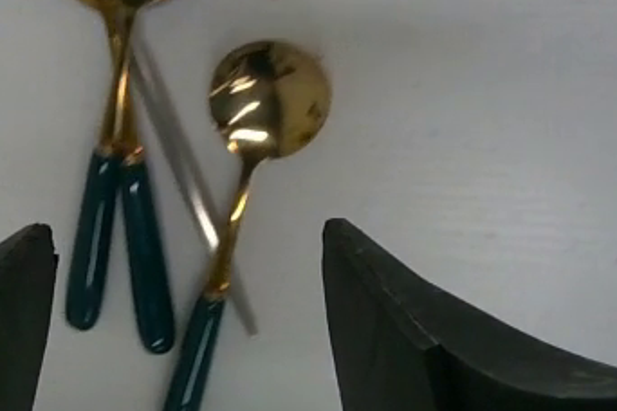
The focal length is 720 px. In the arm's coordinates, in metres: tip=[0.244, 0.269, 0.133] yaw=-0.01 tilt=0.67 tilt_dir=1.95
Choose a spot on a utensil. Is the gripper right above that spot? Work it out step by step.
Utensil: at (271, 92)
Going straight down, the gripper lands at: (277, 132)
Gap right in the picture ≈ -0.002 m
Gap up in the picture ≈ 0.014 m
Picture right, in the arm's axes = (cos(yaw), sin(yaw)) = (cos(-0.01), sin(-0.01)) = (1.000, -0.010)
Picture up, in the arm's axes = (-sin(yaw), cos(yaw)) = (0.010, 1.000)
Move = gap right * picture right + gap up * picture up = -0.002 * (1.000, -0.010) + 0.014 * (0.010, 1.000) = (-0.002, 0.014) m
Target = tip + move = (0.244, 0.269) + (-0.002, 0.014) = (0.242, 0.283) m
Length of the move = sqrt((-0.002)^2 + 0.014^2) = 0.014 m
Lined up (within 0.02 m)? 0.014 < 0.02, so yes
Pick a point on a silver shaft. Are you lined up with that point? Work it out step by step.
Silver shaft: at (147, 76)
Going straight down, the gripper lands at: (277, 132)
Gap right in the picture ≈ -0.050 m
Gap up in the picture ≈ 0.014 m
Picture right, in the arm's axes = (cos(yaw), sin(yaw)) = (cos(-0.01), sin(-0.01)) = (1.000, -0.010)
Picture up, in the arm's axes = (-sin(yaw), cos(yaw)) = (0.010, 1.000)
Move = gap right * picture right + gap up * picture up = -0.050 * (1.000, -0.010) + 0.014 * (0.010, 1.000) = (-0.050, 0.015) m
Target = tip + move = (0.244, 0.269) + (-0.050, 0.015) = (0.194, 0.284) m
Length of the move = sqrt((-0.050)^2 + 0.015^2) = 0.052 m
Lined up (within 0.02 m)? 0.052 >= 0.02, so no
